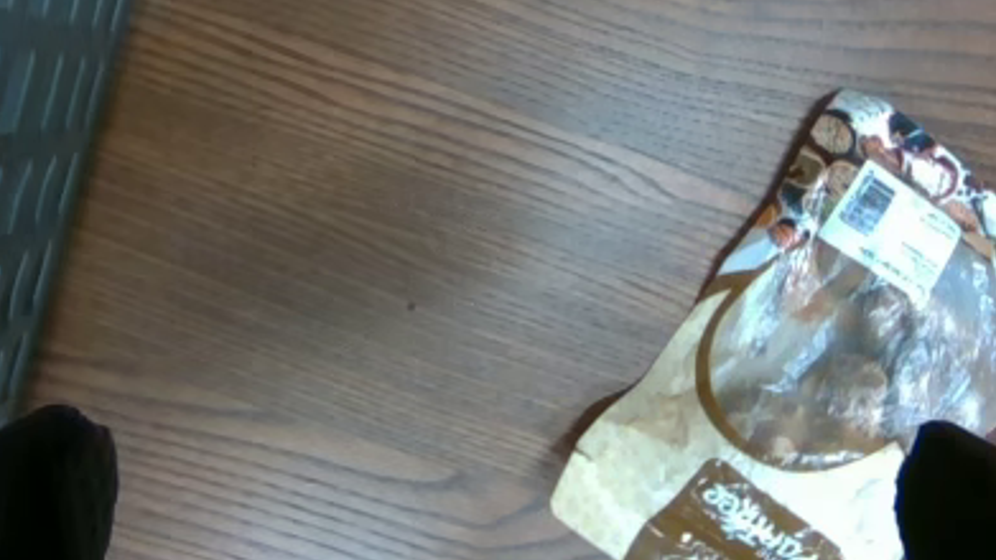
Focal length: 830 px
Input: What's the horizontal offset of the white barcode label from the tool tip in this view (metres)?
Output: right by 0.163
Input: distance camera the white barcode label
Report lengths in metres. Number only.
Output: 0.346
